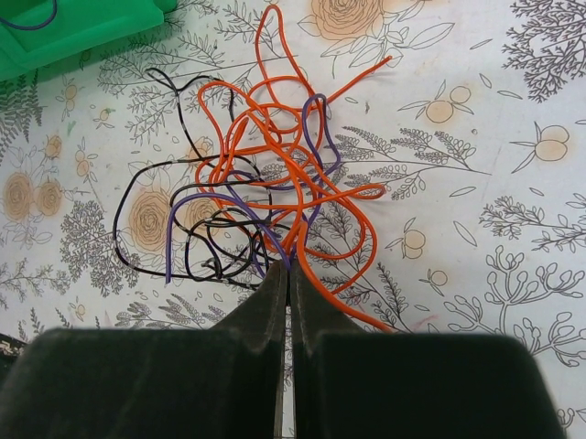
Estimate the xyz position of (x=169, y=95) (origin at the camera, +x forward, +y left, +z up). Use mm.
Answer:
(229, 79, 82)

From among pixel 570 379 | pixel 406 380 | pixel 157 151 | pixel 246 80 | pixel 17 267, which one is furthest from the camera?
pixel 17 267

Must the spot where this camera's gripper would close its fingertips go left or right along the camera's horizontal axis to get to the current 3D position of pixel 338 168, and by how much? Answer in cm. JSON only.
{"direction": "right", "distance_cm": 2.4}

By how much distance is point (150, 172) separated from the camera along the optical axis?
0.23 metres

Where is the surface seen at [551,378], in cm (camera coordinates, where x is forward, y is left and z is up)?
(14.4, -10.5, -6.3)

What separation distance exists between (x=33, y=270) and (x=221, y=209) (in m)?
0.19

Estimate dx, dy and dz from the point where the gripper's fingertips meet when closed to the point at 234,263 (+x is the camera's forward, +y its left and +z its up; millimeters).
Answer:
(57, 32, -4)

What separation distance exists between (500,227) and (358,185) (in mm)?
65

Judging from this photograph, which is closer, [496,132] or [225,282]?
[496,132]

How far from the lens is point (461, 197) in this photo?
160 millimetres

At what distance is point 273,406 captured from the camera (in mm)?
62

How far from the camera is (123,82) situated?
0.808 ft

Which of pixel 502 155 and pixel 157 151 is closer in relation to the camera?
pixel 502 155

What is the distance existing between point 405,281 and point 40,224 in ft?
0.90

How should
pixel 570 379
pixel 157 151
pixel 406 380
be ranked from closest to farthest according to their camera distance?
1. pixel 406 380
2. pixel 570 379
3. pixel 157 151

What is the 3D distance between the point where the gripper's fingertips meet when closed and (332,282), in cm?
4.1

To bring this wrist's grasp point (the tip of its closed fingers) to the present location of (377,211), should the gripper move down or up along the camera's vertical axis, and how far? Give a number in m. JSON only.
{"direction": "up", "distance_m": 0.025}

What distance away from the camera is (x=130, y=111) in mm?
242

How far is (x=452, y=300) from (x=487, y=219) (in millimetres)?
39

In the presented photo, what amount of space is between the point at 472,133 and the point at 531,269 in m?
0.06

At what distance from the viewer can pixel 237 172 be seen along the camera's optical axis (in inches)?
8.00

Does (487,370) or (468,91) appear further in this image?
(468,91)

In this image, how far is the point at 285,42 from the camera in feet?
0.65

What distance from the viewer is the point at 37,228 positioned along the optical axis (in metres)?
0.28

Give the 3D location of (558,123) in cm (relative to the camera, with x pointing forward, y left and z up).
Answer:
(14.6, -10.9, 4.1)

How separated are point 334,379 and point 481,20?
18.3 centimetres

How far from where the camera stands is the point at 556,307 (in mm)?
144
